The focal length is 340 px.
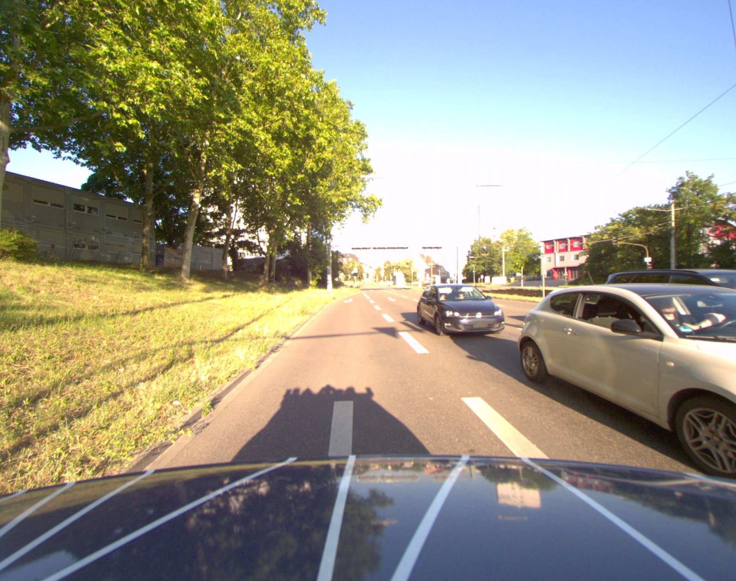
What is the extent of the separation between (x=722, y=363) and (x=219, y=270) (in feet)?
136

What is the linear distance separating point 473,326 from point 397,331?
2981 millimetres

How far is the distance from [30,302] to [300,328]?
7.41 metres

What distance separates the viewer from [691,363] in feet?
9.28

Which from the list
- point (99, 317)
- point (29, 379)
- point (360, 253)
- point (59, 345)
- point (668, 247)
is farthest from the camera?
point (668, 247)

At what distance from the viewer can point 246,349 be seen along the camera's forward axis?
723 cm

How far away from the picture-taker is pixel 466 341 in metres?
9.25

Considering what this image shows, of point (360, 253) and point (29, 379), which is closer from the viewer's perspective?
point (29, 379)

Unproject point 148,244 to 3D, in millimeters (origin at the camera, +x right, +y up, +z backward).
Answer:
(-17486, 3663, -25823)

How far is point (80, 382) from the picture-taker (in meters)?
4.93

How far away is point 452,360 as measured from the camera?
7161 mm

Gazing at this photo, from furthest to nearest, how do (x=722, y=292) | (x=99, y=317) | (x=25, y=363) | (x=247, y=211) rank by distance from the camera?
(x=247, y=211) → (x=99, y=317) → (x=722, y=292) → (x=25, y=363)

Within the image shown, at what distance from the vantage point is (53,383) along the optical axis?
457 centimetres

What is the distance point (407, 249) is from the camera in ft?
139

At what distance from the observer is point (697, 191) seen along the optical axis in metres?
45.1

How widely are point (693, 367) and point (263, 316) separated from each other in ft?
46.3

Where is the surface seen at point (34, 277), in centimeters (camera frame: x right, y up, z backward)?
(-1044, 39, -999)

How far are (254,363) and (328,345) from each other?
8.85 feet

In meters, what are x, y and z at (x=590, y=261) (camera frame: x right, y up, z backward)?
(38.58, 4.97, -60.27)

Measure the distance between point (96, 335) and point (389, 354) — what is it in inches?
259

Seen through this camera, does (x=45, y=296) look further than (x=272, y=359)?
Yes

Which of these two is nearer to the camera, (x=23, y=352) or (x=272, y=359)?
(x=23, y=352)

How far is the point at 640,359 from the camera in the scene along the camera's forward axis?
322 cm
